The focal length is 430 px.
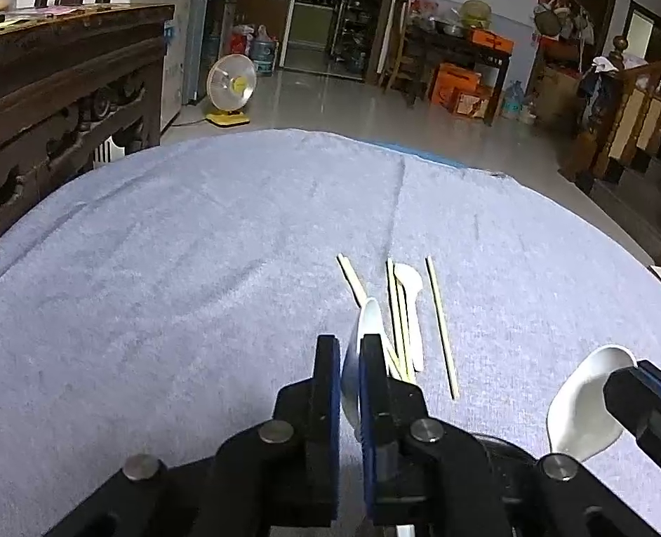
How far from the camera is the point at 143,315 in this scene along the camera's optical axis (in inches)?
13.15

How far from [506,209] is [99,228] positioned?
1.917 feet

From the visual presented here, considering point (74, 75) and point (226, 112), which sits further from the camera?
point (226, 112)

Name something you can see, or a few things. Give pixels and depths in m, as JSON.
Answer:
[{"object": "round table", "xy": [134, 317], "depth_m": 0.331}, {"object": "white spoon", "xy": [370, 317], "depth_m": 0.150}]

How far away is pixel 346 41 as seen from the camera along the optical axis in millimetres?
4654

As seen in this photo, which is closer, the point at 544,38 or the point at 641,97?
the point at 641,97

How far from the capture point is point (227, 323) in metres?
0.348

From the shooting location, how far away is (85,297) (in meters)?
0.334

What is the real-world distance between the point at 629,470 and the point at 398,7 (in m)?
4.671

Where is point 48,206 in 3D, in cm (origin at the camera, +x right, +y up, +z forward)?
(-33.6, 6.8, 42.9)

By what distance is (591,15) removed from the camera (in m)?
3.921

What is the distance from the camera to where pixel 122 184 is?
1.647 feet

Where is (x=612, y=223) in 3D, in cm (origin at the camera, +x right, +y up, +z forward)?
(189.0, 27.2, 244.0)

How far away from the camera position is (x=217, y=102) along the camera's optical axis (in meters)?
2.457

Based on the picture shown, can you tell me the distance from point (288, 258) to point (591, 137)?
3.311 metres

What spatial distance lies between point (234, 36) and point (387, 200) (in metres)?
3.888

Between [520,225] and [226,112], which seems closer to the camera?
[520,225]

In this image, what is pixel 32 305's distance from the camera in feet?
1.011
